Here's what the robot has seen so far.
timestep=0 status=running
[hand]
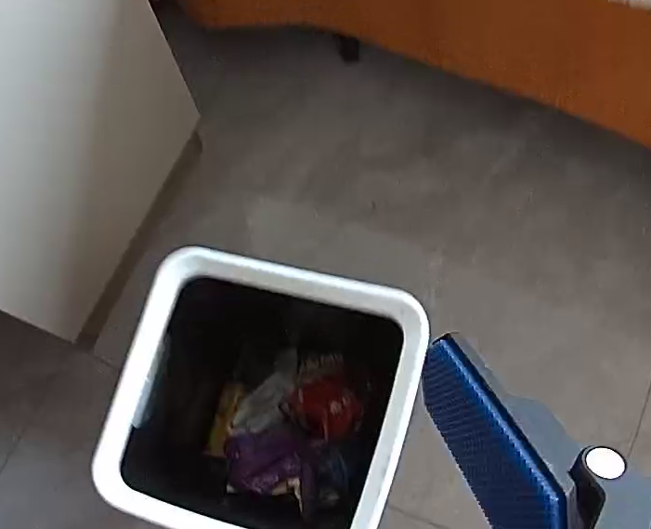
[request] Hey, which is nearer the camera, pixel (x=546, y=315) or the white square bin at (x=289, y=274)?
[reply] The white square bin at (x=289, y=274).
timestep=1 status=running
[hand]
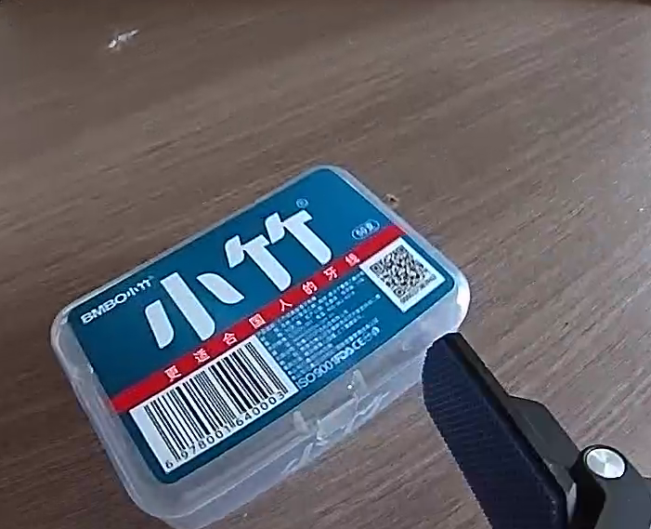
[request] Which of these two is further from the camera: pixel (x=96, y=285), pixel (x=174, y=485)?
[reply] Pixel (x=96, y=285).
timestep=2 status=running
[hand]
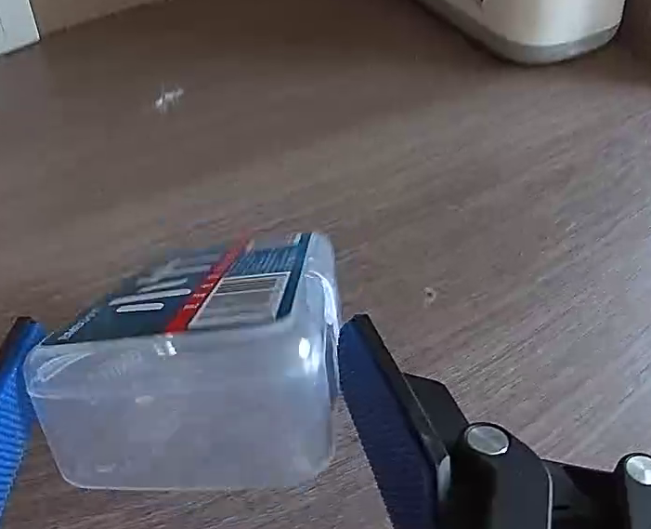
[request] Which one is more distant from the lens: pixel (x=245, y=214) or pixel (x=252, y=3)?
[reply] Pixel (x=252, y=3).
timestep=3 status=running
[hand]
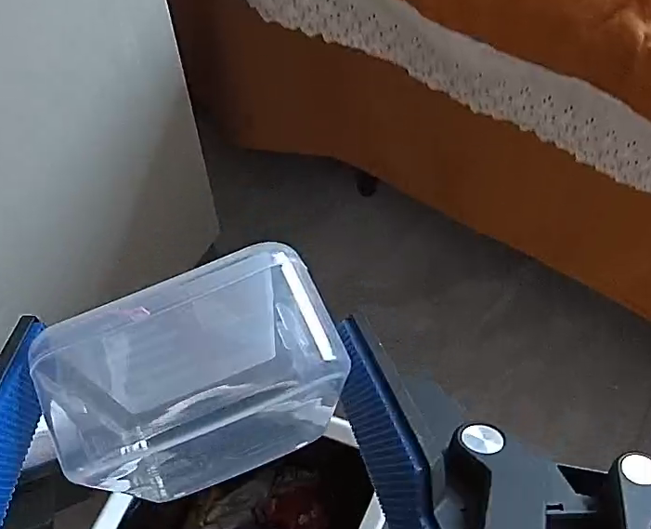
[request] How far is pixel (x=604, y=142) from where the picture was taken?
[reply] Around 495 mm.
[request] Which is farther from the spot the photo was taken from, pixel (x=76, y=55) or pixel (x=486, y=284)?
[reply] Pixel (x=486, y=284).
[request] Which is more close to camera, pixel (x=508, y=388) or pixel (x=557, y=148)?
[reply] Pixel (x=557, y=148).
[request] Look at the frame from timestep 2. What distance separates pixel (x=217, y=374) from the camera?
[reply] Around 96 mm.
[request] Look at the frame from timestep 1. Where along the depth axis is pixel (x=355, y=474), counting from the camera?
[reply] Around 128 mm.
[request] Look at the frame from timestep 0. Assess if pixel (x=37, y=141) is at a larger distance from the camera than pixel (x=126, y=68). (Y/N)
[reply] N.
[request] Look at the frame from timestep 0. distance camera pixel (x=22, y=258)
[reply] Around 467 mm.
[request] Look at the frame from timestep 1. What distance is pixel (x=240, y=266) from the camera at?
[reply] Around 124 mm.
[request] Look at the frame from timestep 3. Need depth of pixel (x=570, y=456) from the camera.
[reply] Around 725 mm.
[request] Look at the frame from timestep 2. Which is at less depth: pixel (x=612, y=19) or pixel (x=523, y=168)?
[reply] Pixel (x=523, y=168).
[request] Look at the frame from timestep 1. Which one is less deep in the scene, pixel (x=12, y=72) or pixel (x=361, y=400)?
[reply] Pixel (x=361, y=400).
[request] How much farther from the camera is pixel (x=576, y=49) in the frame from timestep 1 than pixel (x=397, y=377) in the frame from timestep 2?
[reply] 132 mm.
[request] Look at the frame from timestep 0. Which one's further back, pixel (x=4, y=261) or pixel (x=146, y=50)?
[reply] Pixel (x=146, y=50).
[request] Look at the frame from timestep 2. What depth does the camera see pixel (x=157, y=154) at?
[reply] Around 229 mm.
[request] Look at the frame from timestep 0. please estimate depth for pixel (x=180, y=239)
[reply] Around 747 mm.
